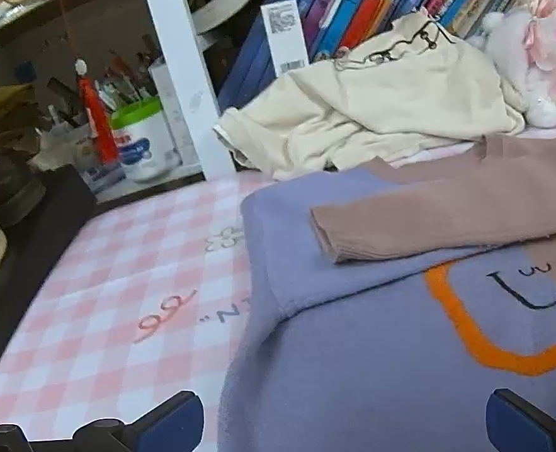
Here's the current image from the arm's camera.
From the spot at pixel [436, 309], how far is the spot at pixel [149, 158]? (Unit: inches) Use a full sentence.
The distance of the spot at pixel [436, 309] from the spot at pixel [149, 158] is about 18.6 in.
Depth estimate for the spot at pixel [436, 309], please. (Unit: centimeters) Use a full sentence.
Looking through the camera, the spot at pixel [436, 309] is about 26.3 cm away.
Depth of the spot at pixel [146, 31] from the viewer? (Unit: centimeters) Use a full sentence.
The spot at pixel [146, 31] is at a depth of 70.5 cm.
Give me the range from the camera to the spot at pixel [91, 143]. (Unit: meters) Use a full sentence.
The spot at pixel [91, 143] is at a depth of 0.695 m.
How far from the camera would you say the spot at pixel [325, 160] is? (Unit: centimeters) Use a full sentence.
The spot at pixel [325, 160] sits 48.3 cm from the camera.
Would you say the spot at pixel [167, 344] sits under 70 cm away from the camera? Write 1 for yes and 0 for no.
1
